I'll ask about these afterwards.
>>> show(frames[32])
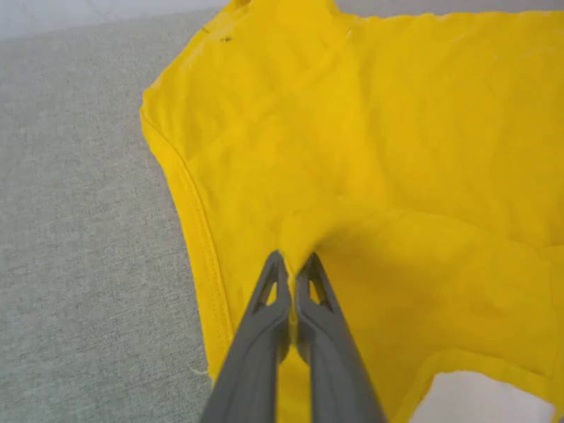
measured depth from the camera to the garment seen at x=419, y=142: 0.199m
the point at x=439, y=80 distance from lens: 0.229m
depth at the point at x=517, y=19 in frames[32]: 0.281m
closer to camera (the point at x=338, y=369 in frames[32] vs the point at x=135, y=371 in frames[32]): the point at x=338, y=369 in frames[32]
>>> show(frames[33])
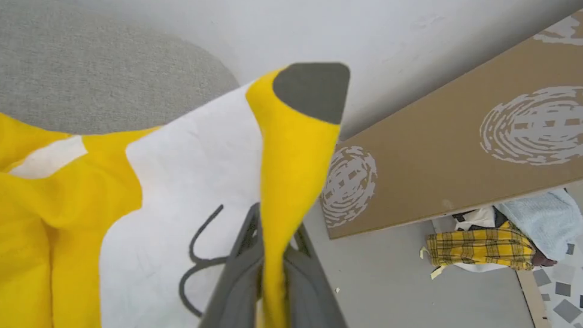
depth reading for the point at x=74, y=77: 0.233m
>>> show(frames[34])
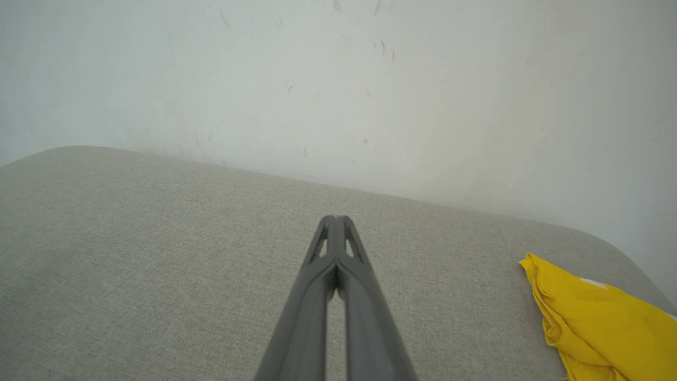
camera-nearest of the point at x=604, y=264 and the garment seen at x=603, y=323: the garment seen at x=603, y=323
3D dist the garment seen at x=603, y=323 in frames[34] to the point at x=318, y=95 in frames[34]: 0.478m
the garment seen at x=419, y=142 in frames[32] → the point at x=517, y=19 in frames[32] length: 0.195m
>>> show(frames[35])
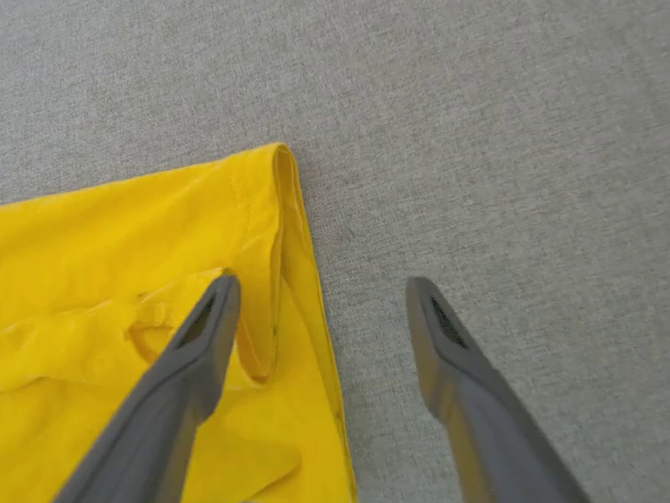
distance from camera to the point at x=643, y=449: 0.132m
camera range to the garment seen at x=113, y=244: 0.166m
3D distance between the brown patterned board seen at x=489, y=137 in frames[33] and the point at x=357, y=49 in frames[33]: 0.270m
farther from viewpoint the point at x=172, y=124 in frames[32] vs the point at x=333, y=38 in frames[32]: the point at x=333, y=38 in frames[32]
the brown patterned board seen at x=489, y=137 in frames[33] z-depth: 0.518m
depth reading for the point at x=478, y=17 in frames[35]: 0.167m
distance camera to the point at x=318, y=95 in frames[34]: 0.483m
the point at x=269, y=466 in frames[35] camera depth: 0.144m
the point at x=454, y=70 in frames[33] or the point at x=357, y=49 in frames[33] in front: the point at x=357, y=49 in frames[33]
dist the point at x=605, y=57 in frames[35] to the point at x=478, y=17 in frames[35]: 0.048m
